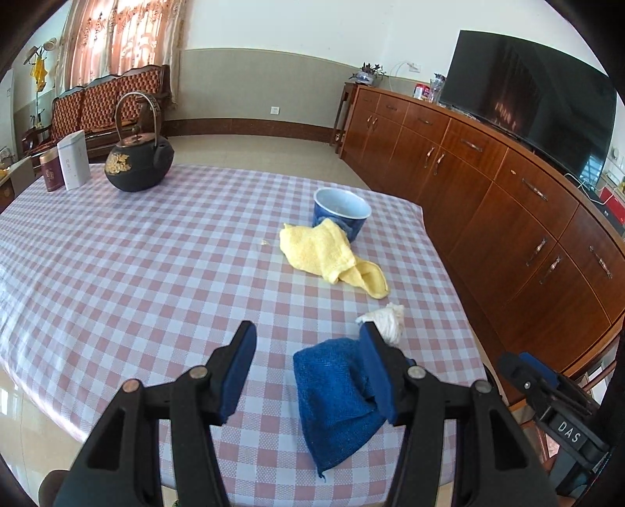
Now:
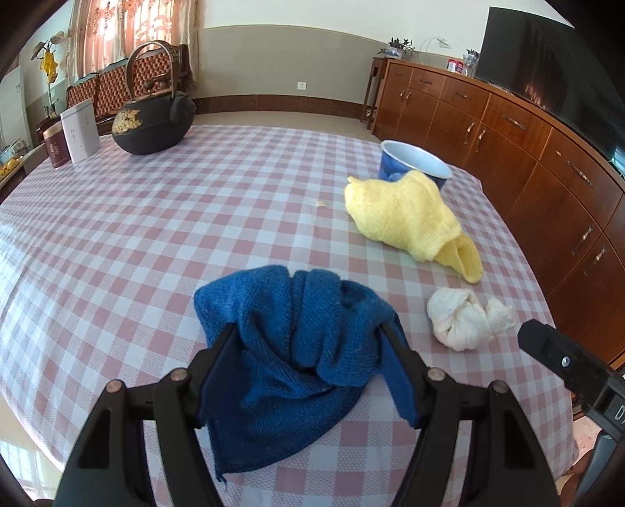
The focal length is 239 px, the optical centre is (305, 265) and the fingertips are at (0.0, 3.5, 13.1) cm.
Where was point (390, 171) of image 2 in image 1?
[319, 215]
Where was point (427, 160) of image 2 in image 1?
[354, 202]
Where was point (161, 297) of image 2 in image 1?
[155, 308]
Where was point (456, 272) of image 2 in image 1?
[364, 290]
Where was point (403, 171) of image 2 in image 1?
[327, 215]
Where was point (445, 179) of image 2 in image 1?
[364, 218]
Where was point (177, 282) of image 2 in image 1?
[166, 298]
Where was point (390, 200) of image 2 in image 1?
[306, 242]
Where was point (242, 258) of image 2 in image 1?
[208, 283]
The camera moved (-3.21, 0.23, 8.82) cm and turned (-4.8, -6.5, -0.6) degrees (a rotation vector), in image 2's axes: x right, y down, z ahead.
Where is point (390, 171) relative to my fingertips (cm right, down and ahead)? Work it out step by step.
In image 1: (319, 215)
Lens distortion: too large to triangulate
Estimated depth: about 22.1 cm
Right of the camera: about 8.8 cm
Down from the camera: about -9.7 cm
From the fingertips = (right, down, depth) - fingertips = (8.8, -9.7, 22.1) - (0.0, 3.5, 13.1) = (8.8, -13.2, 9.0) cm
If I closed now, would that point be between the fingertips? no
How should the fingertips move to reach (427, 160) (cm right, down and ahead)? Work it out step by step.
In image 1: (354, 202)
Lens distortion: too large to triangulate
Estimated depth: about 23.9 cm
Right of the camera: about 14.8 cm
Down from the camera: about -12.7 cm
From the fingertips = (right, down, depth) - fingertips = (14.8, -12.7, 23.9) - (0.0, 3.5, 13.1) = (14.8, -16.2, 10.8) cm
If I closed now, would that point be between the fingertips? no
